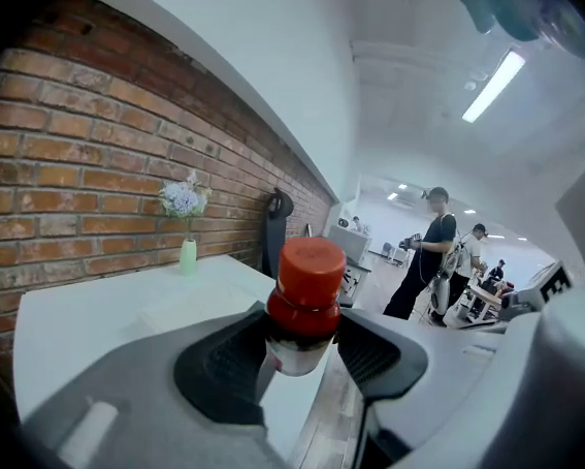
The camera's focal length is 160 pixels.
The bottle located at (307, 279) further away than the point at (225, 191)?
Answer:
nope
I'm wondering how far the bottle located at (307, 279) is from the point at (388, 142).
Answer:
3.28 meters
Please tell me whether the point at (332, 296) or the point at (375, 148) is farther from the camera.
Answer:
the point at (375, 148)
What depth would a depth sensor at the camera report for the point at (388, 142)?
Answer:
2.29 meters
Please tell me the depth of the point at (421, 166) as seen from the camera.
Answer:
2.11 meters
